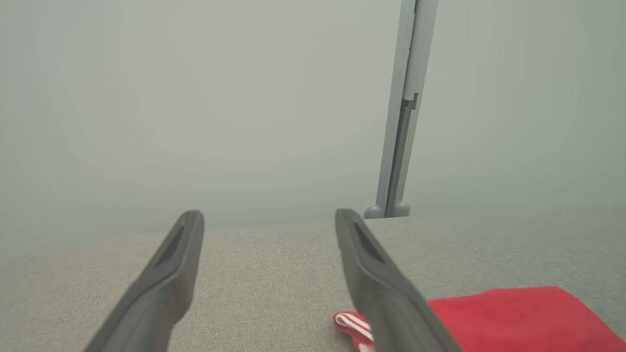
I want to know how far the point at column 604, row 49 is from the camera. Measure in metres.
0.81 metres
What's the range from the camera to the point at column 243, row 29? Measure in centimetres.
62 centimetres
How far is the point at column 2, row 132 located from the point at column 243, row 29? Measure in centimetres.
50 centimetres
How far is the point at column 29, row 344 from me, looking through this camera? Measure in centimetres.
26 centimetres
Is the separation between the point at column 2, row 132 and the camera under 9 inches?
No
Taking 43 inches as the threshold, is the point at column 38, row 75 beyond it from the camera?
No
